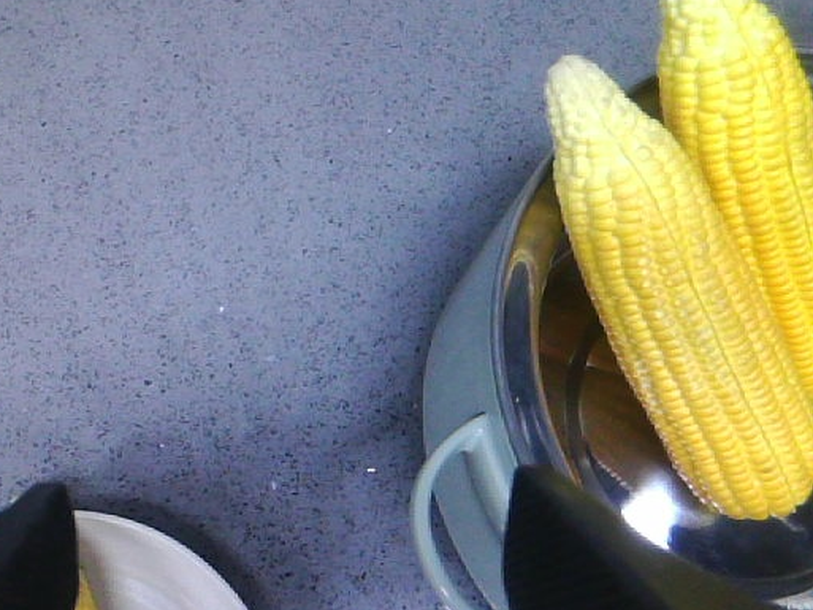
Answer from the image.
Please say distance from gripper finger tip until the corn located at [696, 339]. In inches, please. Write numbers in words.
Eight inches
